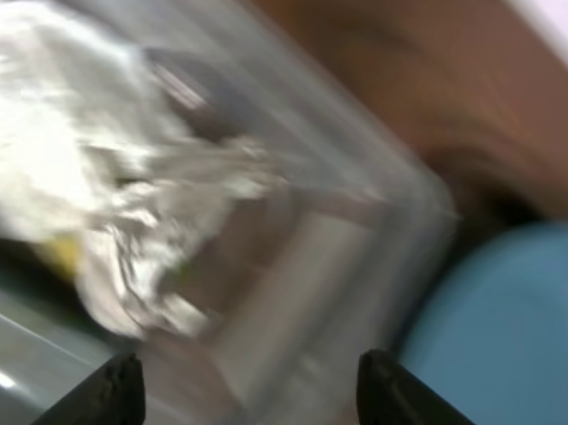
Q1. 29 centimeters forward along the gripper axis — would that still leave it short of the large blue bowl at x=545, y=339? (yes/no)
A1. no

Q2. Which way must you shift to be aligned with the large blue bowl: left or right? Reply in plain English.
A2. Right, judging by the image.

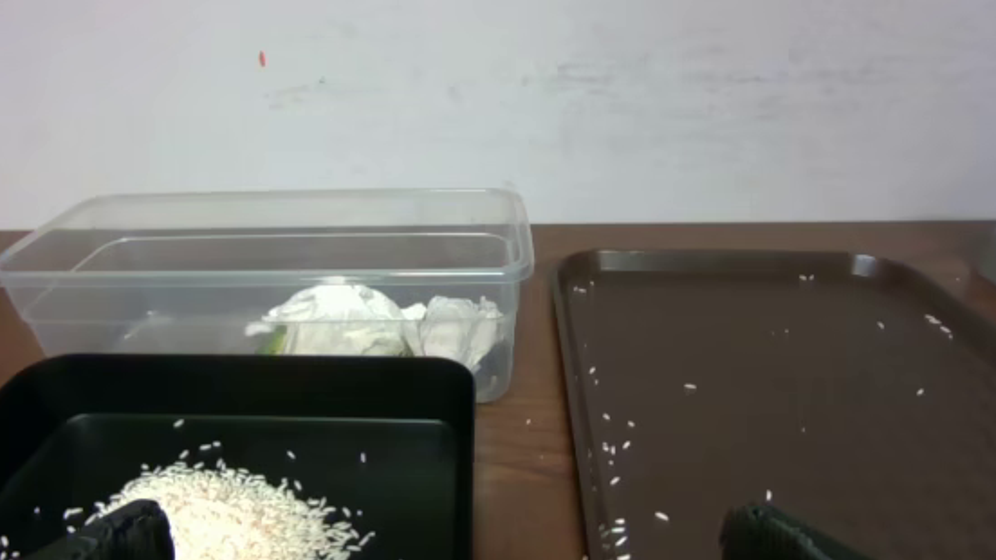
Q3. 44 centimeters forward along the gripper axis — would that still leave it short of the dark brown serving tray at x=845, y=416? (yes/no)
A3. no

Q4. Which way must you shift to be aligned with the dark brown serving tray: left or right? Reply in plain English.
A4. Right, judging by the image.

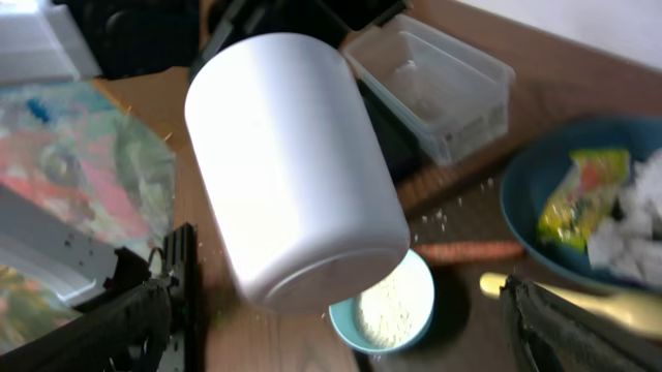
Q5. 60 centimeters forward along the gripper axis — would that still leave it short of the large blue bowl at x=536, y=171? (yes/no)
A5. no

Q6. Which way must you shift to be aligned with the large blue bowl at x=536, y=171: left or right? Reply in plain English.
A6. Right, judging by the image.

